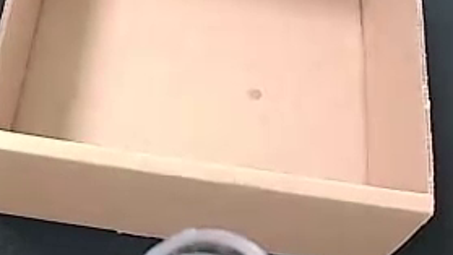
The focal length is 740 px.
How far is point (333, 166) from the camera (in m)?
0.30
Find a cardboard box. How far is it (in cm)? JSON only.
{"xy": [208, 64], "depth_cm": 31.3}
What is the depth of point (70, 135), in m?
0.29
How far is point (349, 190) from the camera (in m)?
0.23
